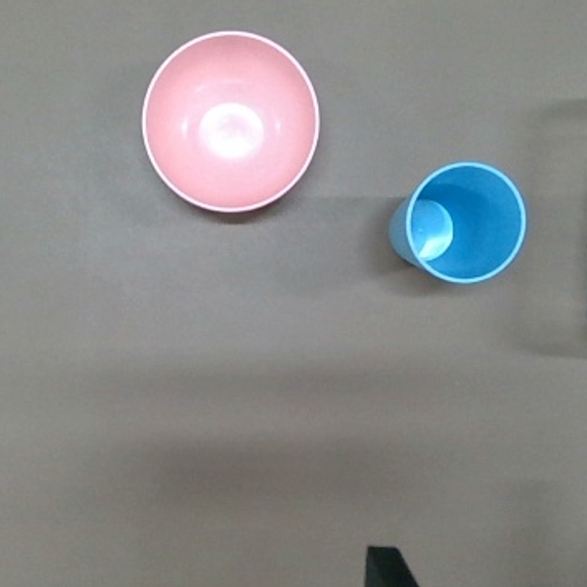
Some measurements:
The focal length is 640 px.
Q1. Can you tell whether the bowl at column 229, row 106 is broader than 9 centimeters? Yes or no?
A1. yes

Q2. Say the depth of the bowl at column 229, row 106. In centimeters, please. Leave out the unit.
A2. 52.8

